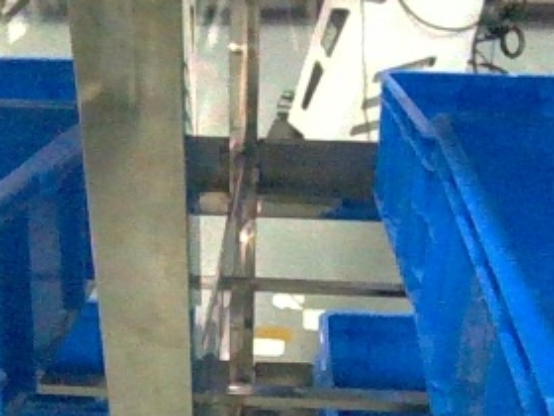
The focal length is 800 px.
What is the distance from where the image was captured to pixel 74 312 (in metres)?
0.659

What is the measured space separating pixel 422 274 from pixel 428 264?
3.1cm

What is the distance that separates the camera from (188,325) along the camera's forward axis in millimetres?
321

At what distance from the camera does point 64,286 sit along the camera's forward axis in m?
0.623

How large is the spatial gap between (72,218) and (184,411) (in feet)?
1.026

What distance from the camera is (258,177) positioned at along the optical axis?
113.0cm

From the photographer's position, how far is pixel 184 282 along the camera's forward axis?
311mm

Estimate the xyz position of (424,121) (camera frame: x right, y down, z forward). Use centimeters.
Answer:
(12.1, -7.0, 66.7)

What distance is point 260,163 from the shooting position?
1.135 metres

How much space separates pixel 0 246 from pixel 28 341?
0.097 m

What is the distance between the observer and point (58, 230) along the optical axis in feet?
1.920

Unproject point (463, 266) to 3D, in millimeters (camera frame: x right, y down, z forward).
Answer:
(109, 35, 472)

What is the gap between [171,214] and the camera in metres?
0.296

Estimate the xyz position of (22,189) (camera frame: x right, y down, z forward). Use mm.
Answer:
(-158, -11, 491)

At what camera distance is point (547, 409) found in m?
0.295
